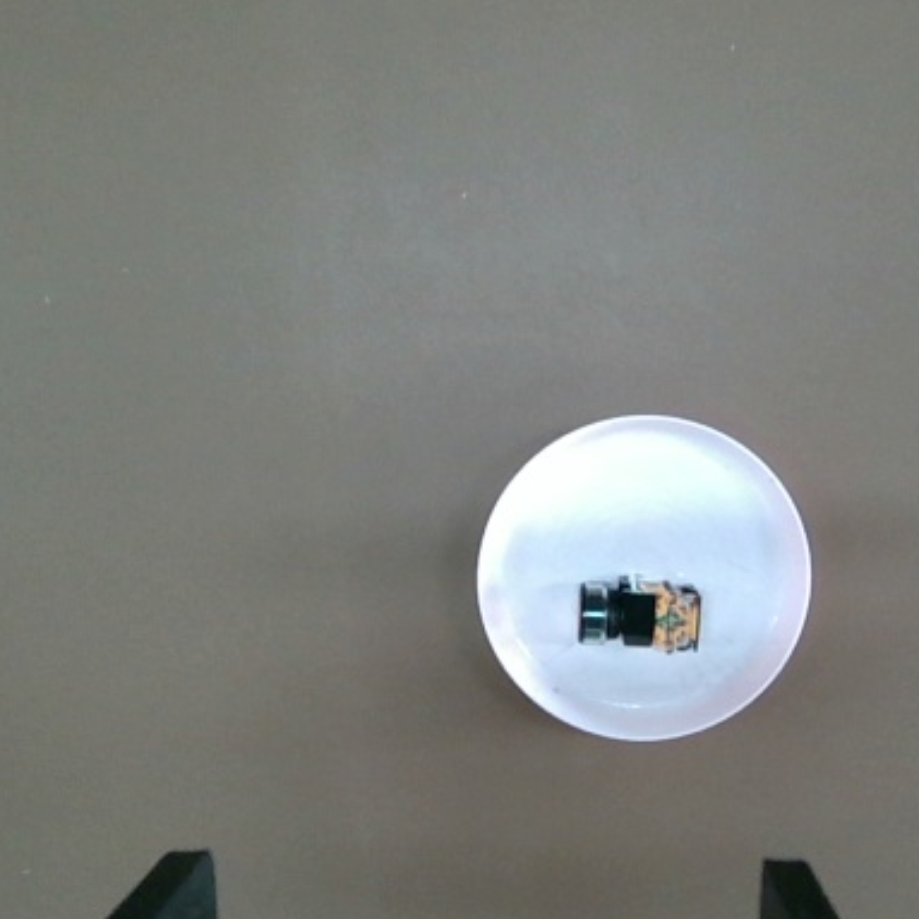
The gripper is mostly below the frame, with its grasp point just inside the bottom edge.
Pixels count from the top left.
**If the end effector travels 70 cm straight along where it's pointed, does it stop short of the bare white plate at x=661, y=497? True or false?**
False.

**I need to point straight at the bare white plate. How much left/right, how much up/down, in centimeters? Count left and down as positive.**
-7.2, -4.4

